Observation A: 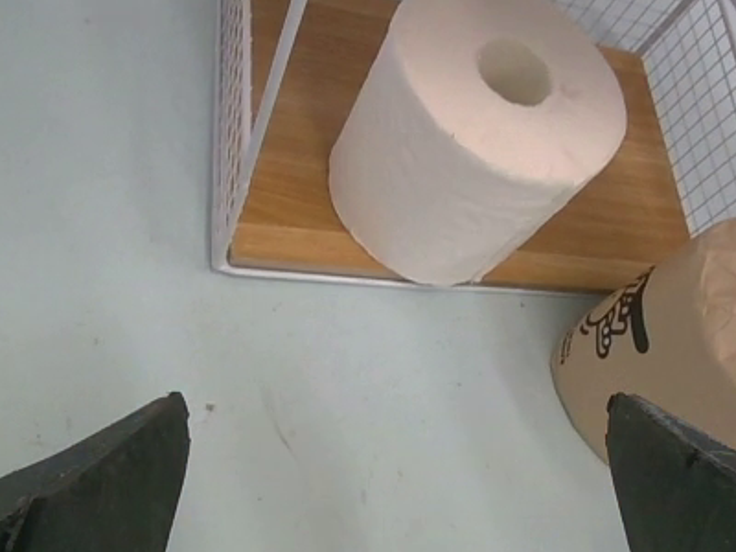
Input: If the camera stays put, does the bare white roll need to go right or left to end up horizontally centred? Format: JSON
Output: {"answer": "left"}
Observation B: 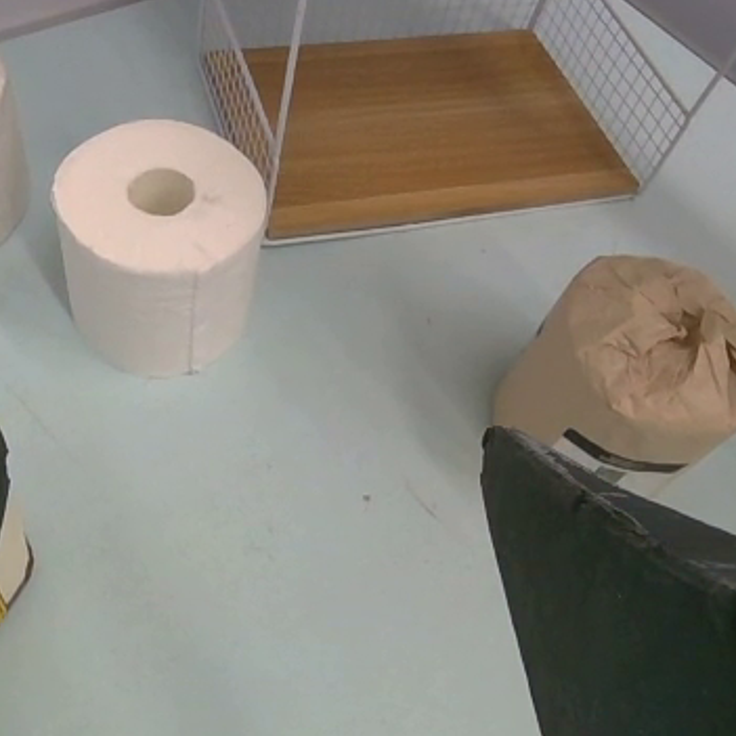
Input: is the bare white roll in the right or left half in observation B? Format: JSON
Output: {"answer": "left"}
